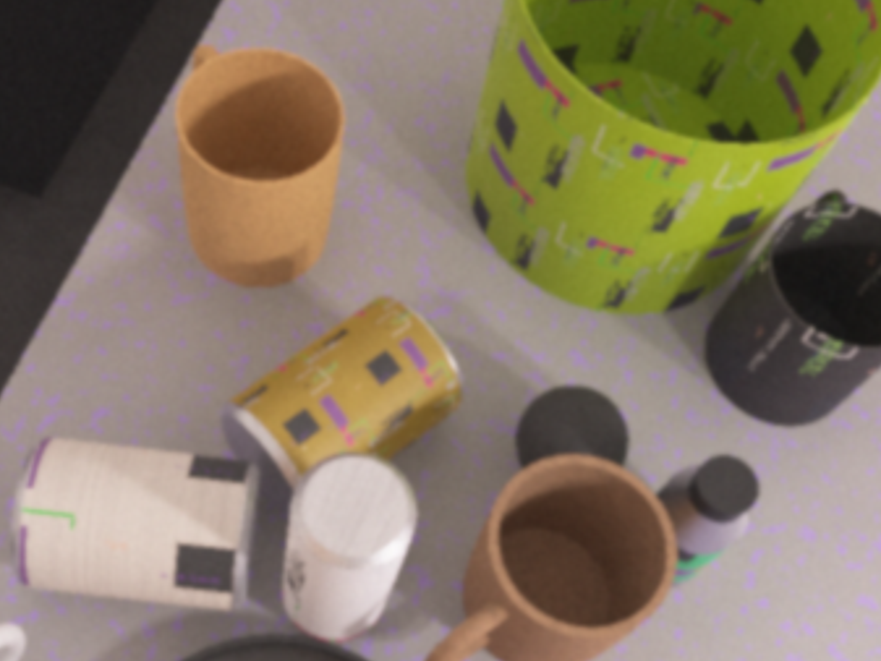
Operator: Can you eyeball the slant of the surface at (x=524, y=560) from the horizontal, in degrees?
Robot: 0
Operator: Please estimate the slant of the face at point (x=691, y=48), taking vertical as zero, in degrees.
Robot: 1
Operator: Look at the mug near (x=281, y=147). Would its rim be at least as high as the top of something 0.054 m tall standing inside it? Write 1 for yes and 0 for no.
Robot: 1
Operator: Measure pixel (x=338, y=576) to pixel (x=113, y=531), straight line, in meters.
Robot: 0.117
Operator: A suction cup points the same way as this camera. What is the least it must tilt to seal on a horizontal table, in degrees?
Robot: 30
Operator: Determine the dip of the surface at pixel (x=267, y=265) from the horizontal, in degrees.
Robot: 88
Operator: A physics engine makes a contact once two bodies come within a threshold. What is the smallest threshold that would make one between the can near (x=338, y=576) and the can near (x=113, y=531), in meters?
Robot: 0.018
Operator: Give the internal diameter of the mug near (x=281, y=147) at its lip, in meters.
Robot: 0.083
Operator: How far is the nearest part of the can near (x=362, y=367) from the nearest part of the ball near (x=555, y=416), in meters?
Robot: 0.033
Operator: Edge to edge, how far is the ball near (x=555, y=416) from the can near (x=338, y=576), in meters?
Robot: 0.091
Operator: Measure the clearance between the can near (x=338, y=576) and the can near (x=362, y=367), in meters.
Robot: 0.005
